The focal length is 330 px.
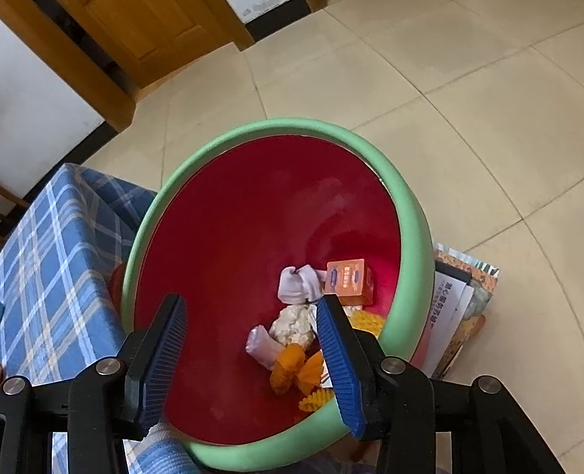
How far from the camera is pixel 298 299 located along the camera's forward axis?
408 mm

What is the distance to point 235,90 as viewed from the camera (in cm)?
138.1

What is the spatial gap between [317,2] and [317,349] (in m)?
1.725

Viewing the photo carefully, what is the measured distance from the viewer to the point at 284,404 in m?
0.346

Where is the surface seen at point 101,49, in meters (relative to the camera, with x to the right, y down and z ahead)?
(-1.298, -1.299, 1.769)

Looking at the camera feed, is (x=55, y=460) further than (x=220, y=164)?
No

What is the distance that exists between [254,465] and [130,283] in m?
0.195

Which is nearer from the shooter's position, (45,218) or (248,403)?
(248,403)

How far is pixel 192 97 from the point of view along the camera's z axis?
60.93 inches

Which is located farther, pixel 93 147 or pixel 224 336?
pixel 93 147

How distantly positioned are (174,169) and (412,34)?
111.8cm

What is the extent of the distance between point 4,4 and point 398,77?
1930 mm

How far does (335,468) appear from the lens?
275mm

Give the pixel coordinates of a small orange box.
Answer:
(350, 281)

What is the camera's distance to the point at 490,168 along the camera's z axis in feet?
2.326

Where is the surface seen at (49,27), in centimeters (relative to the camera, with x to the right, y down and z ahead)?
(-133.4, -117.2, 122.0)

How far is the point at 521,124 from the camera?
0.711 meters

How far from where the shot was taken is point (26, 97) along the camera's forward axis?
54.07 inches
